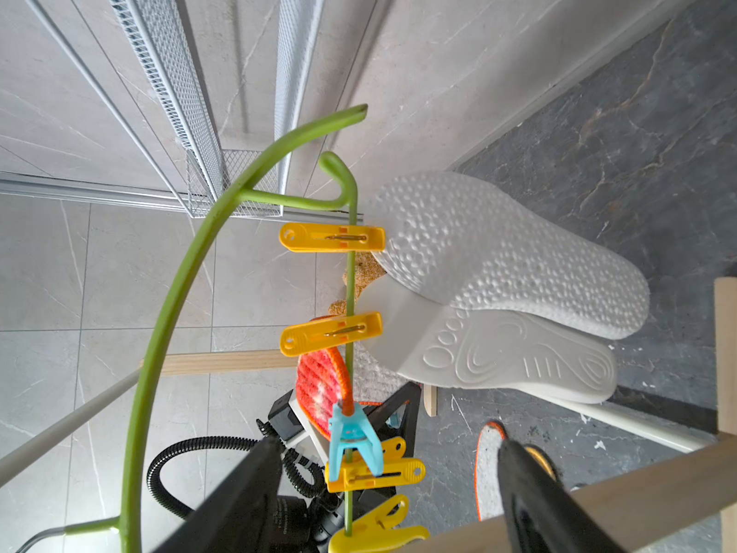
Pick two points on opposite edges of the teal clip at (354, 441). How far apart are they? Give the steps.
True size ≈ 2.7 cm
Opposite edges: (330, 441), (381, 441)
Apparent size = 381 - 330 = 51 px
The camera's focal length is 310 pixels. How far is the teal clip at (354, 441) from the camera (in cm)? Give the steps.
Distance from the camera = focal length · true size / apparent size = 310 · 2.7 / 51 = 16.4 cm
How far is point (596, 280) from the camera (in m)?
0.200
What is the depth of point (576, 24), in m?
0.290
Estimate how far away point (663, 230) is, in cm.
25.7
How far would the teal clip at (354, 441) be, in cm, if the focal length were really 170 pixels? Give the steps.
Distance from the camera = focal length · true size / apparent size = 170 · 2.7 / 51 = 9.0 cm
